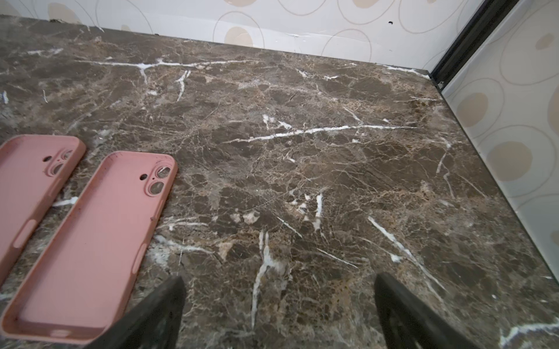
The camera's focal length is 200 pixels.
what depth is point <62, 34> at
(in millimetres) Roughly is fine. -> 328 millimeters
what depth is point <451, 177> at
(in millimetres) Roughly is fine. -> 247 millimeters
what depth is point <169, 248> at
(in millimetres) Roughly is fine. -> 173 millimeters
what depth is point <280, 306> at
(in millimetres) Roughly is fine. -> 159 millimeters
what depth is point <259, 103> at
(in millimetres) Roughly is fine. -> 286 millimeters
